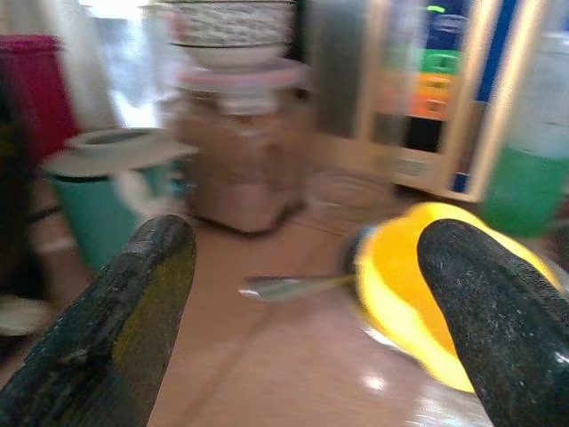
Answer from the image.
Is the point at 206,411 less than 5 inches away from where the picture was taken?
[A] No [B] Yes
A
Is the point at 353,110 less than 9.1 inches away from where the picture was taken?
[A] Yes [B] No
B
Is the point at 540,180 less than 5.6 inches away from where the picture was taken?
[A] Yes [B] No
B
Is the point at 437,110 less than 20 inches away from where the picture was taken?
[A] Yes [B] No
A
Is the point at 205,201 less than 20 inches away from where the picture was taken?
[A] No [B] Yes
B
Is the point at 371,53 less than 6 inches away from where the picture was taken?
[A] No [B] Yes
A
